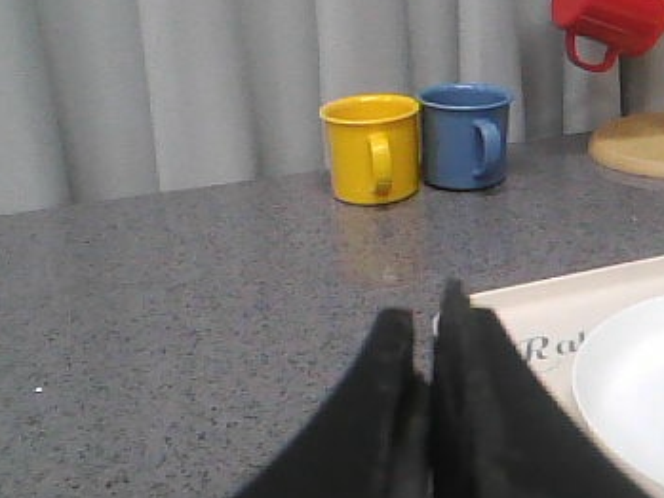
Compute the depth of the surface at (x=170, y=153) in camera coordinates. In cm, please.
77
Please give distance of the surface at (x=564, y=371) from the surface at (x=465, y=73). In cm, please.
39
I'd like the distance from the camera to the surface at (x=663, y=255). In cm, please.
57
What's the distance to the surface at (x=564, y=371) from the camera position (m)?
0.46
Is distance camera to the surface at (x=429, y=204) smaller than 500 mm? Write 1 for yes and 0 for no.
0
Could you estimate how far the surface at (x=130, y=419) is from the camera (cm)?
47
